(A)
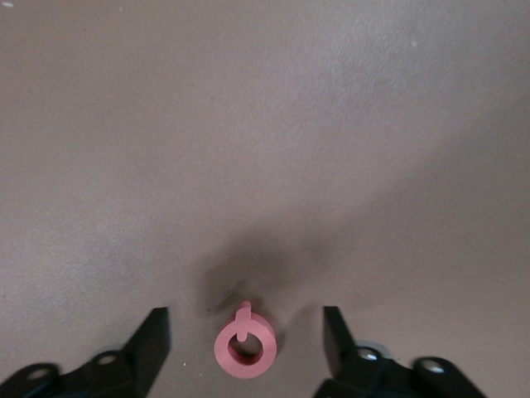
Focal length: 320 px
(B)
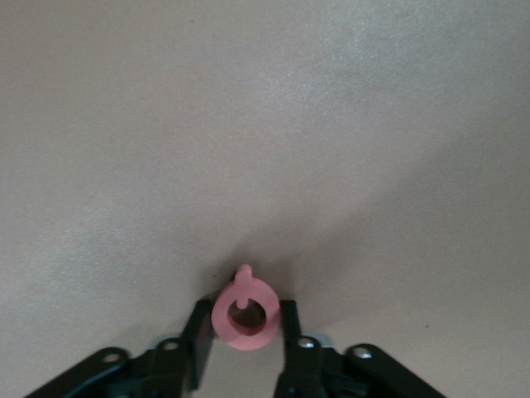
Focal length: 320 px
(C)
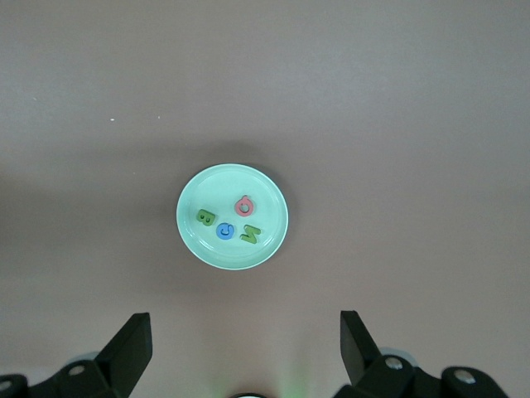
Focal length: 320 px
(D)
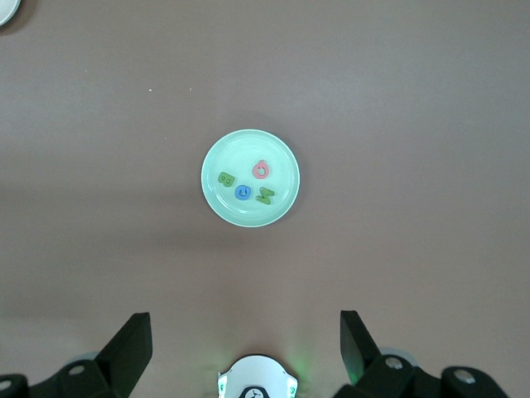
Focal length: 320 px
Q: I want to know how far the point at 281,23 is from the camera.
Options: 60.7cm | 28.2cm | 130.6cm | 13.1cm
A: 60.7cm
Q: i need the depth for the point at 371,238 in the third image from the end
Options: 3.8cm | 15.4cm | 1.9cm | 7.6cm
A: 15.4cm
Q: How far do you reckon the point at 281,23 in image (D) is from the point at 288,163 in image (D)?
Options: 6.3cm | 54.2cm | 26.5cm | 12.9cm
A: 26.5cm
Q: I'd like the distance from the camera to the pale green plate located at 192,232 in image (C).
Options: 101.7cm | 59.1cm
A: 59.1cm
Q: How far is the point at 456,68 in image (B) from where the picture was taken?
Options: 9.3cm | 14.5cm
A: 14.5cm
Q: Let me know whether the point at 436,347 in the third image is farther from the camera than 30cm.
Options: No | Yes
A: Yes
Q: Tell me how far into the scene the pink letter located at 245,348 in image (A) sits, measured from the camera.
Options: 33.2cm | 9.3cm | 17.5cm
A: 17.5cm
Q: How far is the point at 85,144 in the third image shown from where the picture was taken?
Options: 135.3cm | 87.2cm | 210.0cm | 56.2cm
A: 56.2cm
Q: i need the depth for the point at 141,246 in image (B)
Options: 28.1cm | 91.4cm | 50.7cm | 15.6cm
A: 15.6cm
